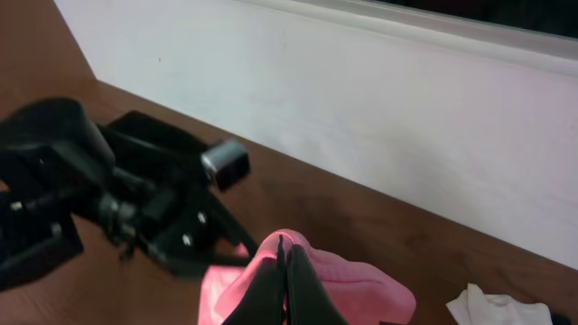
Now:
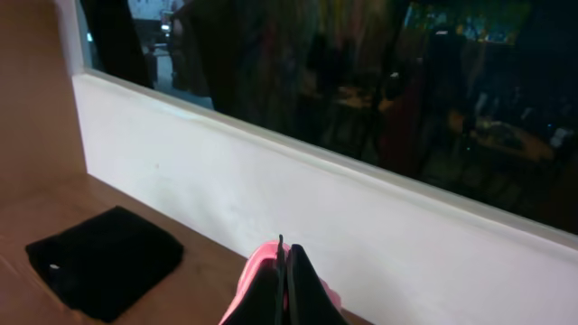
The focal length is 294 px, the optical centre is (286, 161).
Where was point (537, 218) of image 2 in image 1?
out of view
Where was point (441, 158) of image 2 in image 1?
out of view
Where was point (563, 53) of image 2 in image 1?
out of view
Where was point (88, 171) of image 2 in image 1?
[96, 77]
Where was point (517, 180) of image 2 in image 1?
out of view
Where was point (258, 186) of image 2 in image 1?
[277, 66]
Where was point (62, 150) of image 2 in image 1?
[58, 54]
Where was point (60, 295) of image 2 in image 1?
hidden
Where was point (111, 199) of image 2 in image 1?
[126, 105]
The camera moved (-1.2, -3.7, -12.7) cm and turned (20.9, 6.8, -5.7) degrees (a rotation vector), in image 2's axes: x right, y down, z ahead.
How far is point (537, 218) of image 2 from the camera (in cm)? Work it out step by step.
In image 1: out of view, so can't triangulate
Estimated depth ≈ 53.1 cm
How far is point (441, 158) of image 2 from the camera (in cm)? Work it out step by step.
In image 1: out of view, so can't triangulate
Estimated depth ≈ 57.1 cm
